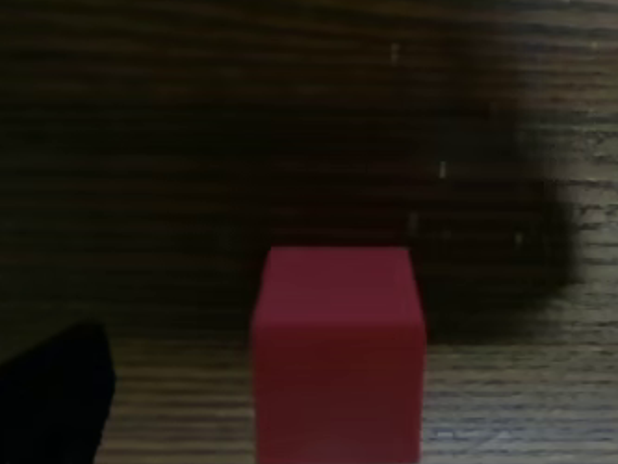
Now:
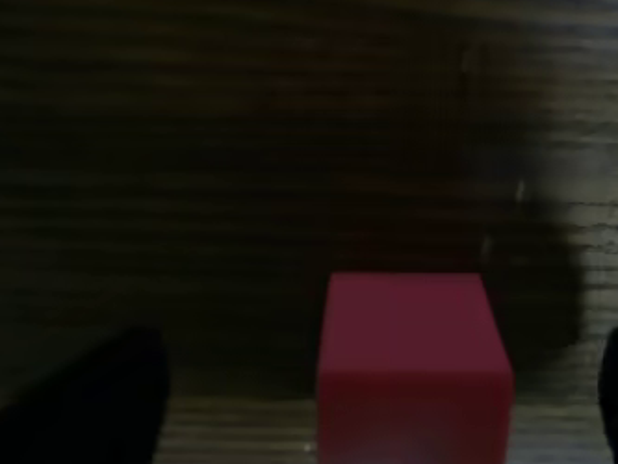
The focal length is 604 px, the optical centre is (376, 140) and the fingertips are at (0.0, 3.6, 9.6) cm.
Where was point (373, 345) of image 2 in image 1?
[302, 304]
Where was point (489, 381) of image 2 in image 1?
[402, 334]
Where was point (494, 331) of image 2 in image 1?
[416, 293]
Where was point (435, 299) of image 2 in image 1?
[366, 268]
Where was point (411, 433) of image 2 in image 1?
[335, 381]
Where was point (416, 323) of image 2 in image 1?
[345, 287]
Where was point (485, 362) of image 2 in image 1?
[400, 319]
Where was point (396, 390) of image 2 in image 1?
[321, 341]
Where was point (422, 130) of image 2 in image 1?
[354, 116]
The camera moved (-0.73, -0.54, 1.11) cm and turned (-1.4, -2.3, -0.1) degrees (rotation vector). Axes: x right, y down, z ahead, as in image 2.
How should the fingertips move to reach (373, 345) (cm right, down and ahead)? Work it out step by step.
In image 1: (302, 304)
Lens distortion: small
Corrected for the turn = (302, 304) rotated by (1.4, 2.3, 0.1) degrees = (327, 288)
Parallax in y = 288 - 345 = -57 px
Pixels from centre = 288 - 140 = 148 px
Depth = (focal length * move down - pixels from centre * move ahead) / parallax = (604 * (-0.54) - 148 * 1.11) / (-57) = (-326.16 - 164.28) / (-57) = -490.44 / (-57) = 8.6 cm
Right of the camera = (x - centre x) * depth / focal length = (373 - 376) * 8.6 / 604 = 0.0 cm
Down from the camera = (y - centre y) * depth / focal length = (345 - 140) * 8.6 / 604 = 2.9 cm
From the fingertips = (right, down, depth) - fingertips = (0.0, 2.9, 8.6) - (0.0, 3.6, 9.6) = (0.0, -0.7, -1.0) cm
Would closing now pinch that exact spot? maybe
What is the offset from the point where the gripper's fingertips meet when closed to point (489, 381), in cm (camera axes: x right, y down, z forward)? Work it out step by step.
In image 1: (402, 334)
Lens distortion: small
Corrected for the turn = (402, 334) rotated by (1.4, 2.3, 0.1) degrees = (426, 318)
Parallax in x = 426 - 489 = -63 px
Pixels from centre = 426 - 376 = 50 px
Depth = (focal length * move right - pixels from centre * move ahead) / parallax = (604 * (-0.73) - 50 * 1.11) / (-63) = (-440.92 - 55.5) / (-63) = -496.42 / (-63) = 7.9 cm
Right of the camera = (x - centre x) * depth / focal length = (489 - 376) * 7.9 / 604 = 1.5 cm
Down from the camera = (y - centre y) * depth / focal length = (381 - 140) * 7.9 / 604 = 3.2 cm
From the fingertips = (right, down, depth) - fingertips = (1.5, 3.2, 7.9) - (0.0, 3.6, 9.6) = (1.5, -0.4, -1.7) cm
Would closing now pinch that exact spot? maybe
